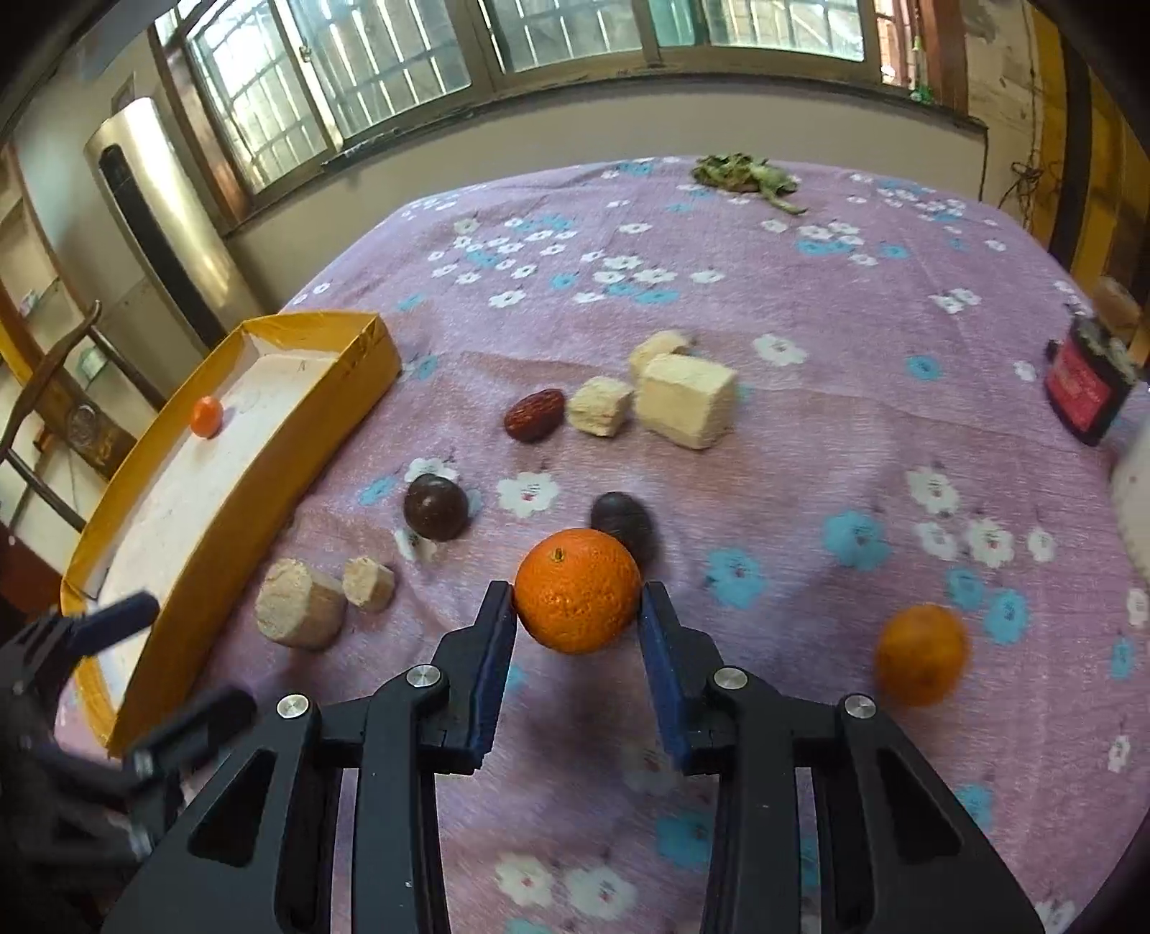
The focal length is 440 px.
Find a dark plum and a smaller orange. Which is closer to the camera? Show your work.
Dark plum: at (624, 523), depth ≈ 14.2 cm
Smaller orange: at (921, 654), depth ≈ 8.6 cm
Compare the depths: 8.6 < 14.2
Closer: smaller orange
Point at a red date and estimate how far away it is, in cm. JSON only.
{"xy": [534, 415], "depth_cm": 18.4}
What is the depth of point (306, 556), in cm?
18.7
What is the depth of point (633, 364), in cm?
18.2
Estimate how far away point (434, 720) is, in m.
0.068
